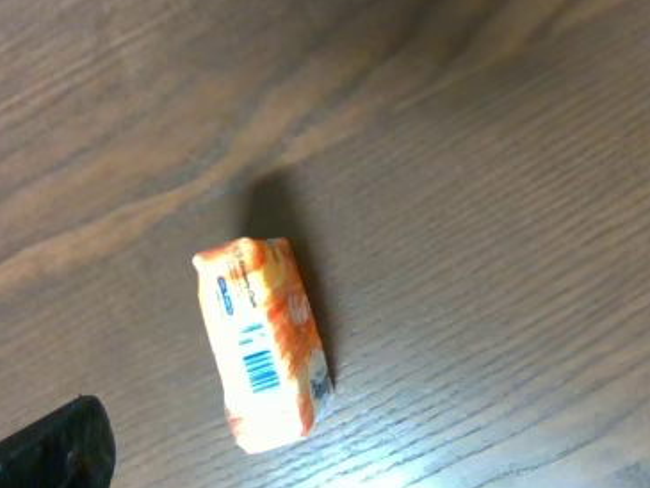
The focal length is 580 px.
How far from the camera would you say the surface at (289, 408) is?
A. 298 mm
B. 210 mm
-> B
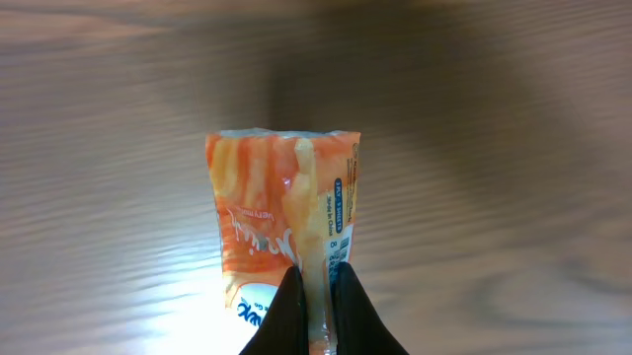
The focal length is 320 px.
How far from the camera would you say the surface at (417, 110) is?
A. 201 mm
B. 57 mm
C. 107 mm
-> A
